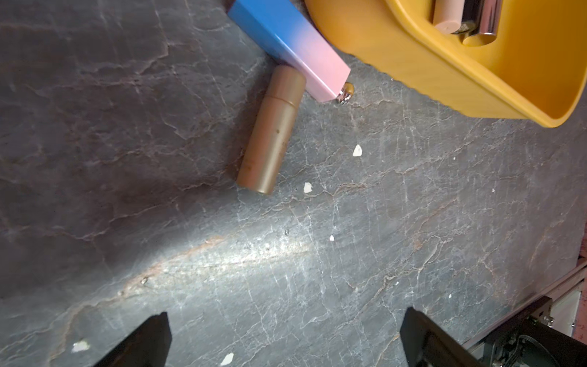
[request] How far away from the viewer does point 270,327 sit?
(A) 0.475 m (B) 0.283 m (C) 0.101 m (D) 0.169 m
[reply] (D)
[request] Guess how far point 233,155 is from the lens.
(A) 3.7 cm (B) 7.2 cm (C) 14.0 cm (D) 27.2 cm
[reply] (C)
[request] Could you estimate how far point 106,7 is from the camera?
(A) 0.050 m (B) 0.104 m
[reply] (B)
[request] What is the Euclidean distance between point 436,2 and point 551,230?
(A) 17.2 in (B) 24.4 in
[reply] (A)
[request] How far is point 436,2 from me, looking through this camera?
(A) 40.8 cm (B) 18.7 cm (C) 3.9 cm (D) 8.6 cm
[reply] (B)
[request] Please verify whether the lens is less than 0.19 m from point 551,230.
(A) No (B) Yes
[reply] (A)
